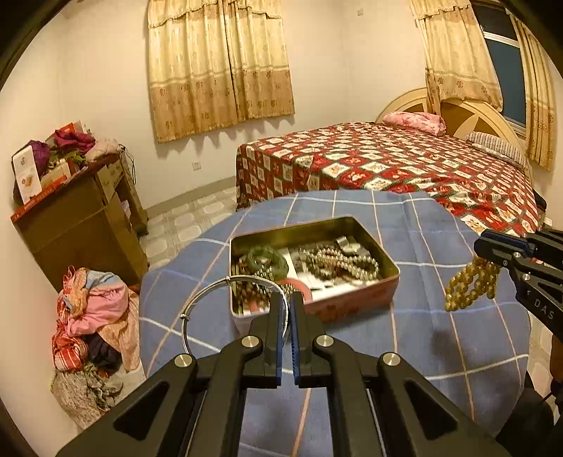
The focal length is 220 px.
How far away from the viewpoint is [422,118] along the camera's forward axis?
1510 mm

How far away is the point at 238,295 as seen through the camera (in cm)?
26.9

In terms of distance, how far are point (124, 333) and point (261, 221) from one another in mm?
904

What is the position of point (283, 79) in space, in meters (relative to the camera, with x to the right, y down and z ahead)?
(-0.003, -1.823, 1.919)

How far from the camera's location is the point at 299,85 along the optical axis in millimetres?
2098

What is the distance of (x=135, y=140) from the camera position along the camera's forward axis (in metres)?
1.527

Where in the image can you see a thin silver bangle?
(211, 302)

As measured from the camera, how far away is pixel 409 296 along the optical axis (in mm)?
256

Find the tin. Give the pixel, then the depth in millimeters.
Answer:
(352,299), 227 millimeters

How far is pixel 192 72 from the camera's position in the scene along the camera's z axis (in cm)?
142.8

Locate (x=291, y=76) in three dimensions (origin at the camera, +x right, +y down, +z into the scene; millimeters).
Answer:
(87, -1943, 1989)

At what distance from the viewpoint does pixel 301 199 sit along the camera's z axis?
0.496m

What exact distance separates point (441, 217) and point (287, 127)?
7.868 ft

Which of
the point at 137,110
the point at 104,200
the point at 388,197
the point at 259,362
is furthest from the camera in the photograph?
the point at 137,110

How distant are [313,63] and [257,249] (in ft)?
9.295

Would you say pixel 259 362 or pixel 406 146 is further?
pixel 406 146

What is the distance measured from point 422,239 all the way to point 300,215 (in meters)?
0.249

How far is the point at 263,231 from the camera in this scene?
0.334m

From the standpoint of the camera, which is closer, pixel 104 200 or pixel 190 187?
pixel 104 200
